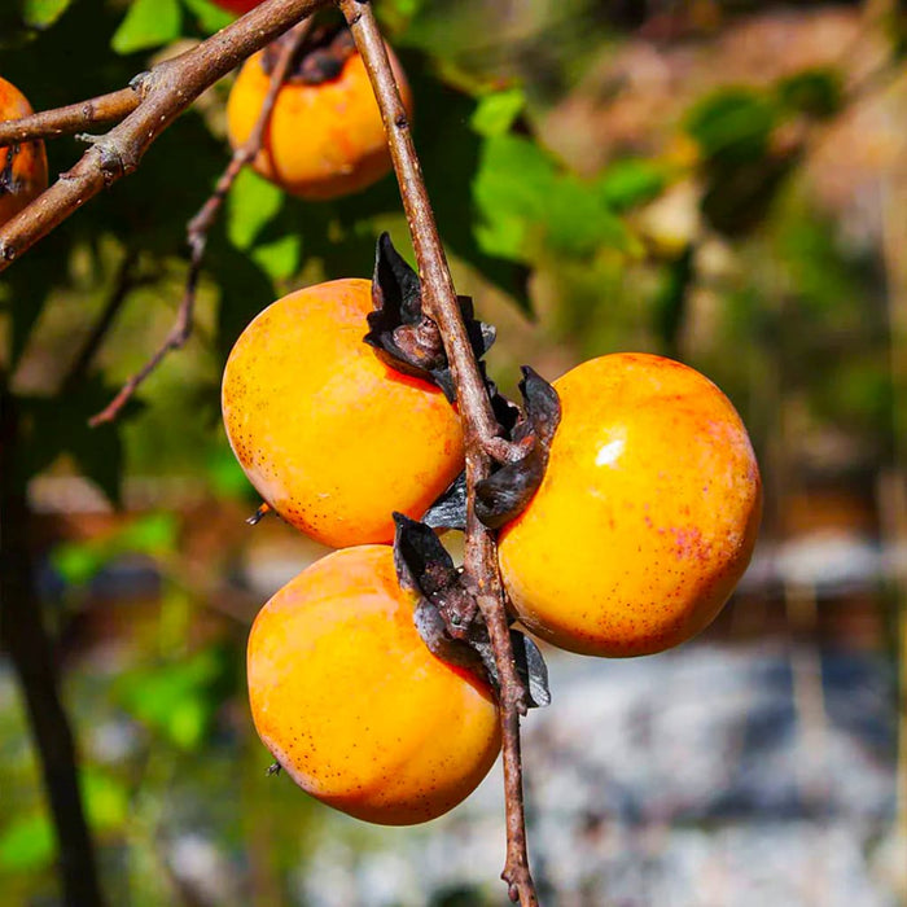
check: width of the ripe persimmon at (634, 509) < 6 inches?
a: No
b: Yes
b
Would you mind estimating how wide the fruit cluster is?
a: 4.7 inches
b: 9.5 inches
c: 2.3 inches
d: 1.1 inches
a
